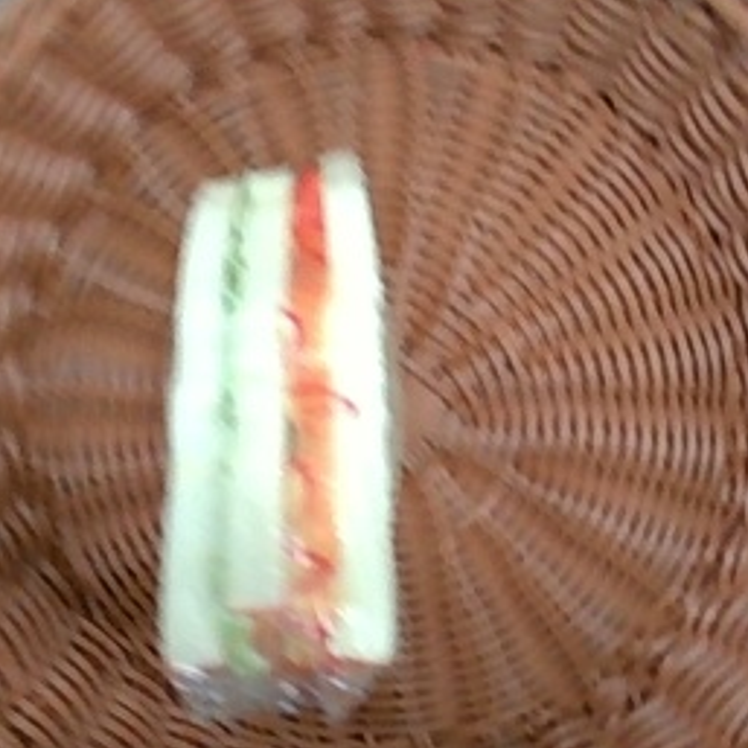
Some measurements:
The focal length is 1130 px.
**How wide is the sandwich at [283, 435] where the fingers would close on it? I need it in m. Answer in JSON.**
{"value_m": 0.051}

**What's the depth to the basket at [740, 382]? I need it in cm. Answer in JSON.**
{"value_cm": 33.6}

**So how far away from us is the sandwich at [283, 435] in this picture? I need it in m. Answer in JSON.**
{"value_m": 0.249}

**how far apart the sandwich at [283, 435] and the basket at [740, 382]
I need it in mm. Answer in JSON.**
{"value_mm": 161}

